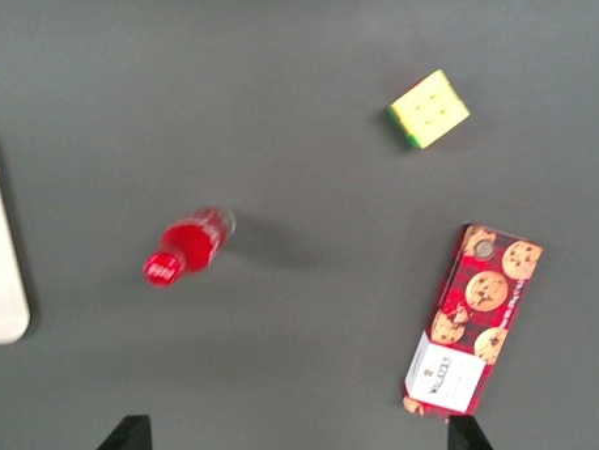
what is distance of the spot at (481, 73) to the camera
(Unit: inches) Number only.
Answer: 21.9
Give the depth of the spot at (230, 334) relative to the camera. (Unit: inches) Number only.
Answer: 24.8
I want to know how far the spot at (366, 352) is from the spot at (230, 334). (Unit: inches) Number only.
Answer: 6.8
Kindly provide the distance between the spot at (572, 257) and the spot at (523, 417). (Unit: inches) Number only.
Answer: 8.8
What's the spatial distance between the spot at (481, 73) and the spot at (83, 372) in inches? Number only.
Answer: 23.8
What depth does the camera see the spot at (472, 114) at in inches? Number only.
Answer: 22.2
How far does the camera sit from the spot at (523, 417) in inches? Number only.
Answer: 25.1
